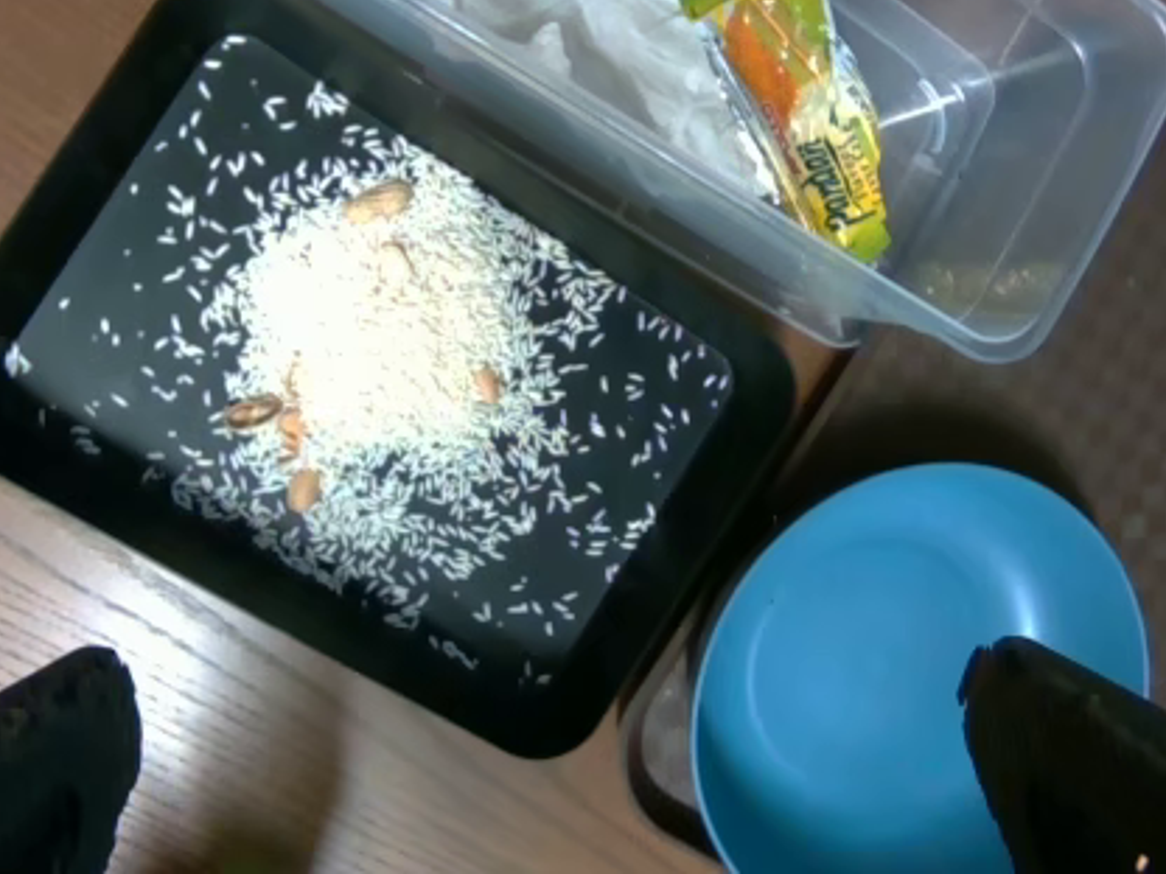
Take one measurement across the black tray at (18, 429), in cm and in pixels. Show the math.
True size: about 29.8 cm
Opposite edges: (46, 171), (699, 575)
Size in the image = sqrt((699 - 46)^2 + (575 - 171)^2) = 768 px
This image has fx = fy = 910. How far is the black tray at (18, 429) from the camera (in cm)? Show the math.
Distance = focal length * true size / size in the image = 910 * 29.8 / 768 = 35.3 cm
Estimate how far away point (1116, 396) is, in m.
0.423
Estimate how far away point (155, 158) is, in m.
0.338
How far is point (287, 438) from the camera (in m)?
0.354
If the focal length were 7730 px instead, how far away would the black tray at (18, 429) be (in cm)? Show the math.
Distance = focal length * true size / size in the image = 7730 * 29.8 / 768 = 299.9 cm
